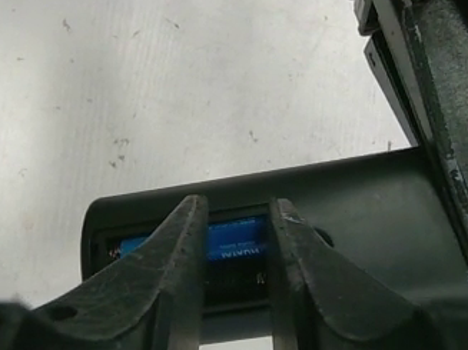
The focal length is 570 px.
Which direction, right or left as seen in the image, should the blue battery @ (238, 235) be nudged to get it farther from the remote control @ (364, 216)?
Left.
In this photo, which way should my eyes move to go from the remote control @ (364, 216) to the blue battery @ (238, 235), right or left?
Left.
